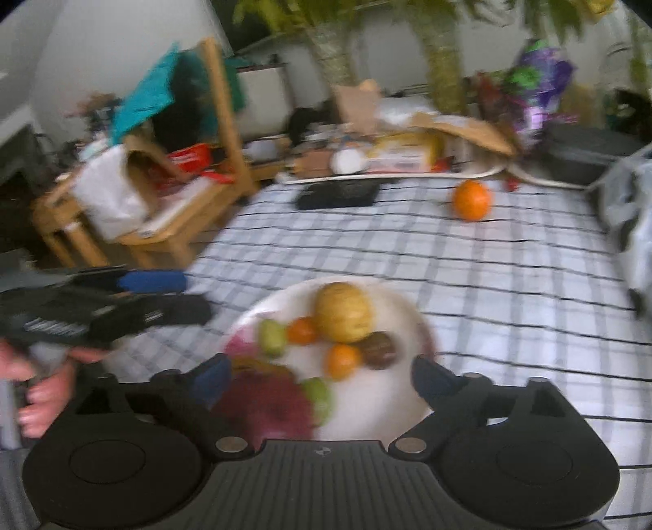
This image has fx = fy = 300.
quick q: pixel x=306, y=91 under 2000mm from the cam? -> yes
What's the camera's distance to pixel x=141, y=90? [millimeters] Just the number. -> 724
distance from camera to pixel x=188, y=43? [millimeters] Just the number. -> 1009
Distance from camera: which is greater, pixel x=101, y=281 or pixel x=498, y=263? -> pixel x=498, y=263
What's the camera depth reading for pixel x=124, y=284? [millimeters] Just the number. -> 209
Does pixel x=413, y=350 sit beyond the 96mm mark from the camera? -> yes
